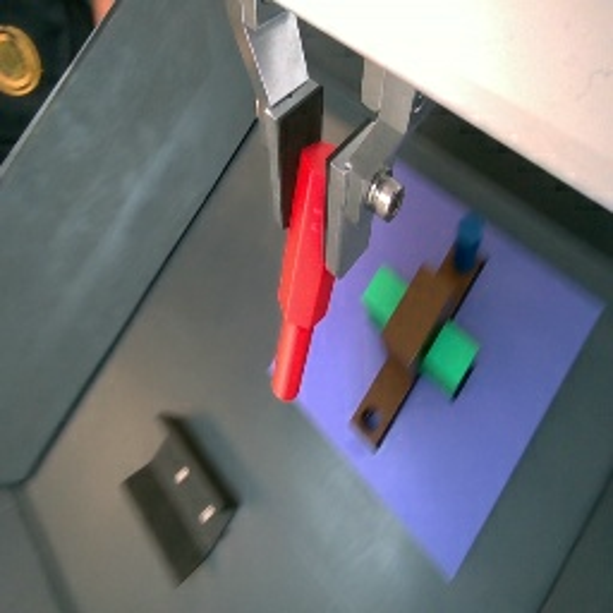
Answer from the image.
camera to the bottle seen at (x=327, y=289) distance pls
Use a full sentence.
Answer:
No bottle in view, so I can't say.
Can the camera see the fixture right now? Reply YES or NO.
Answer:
YES.
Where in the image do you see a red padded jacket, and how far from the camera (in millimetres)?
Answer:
I can't answer that: there isn't a red padded jacket in the photo.
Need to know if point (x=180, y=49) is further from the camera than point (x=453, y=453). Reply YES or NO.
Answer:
YES.
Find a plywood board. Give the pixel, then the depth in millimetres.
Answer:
No plywood board in view, so I can't say.
